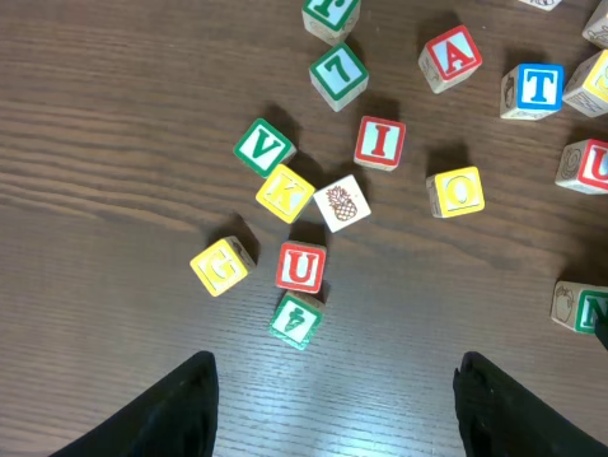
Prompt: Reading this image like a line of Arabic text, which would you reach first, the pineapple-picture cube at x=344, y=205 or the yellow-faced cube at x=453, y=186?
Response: the yellow-faced cube

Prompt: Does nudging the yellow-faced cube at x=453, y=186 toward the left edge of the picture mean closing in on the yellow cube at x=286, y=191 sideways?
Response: yes

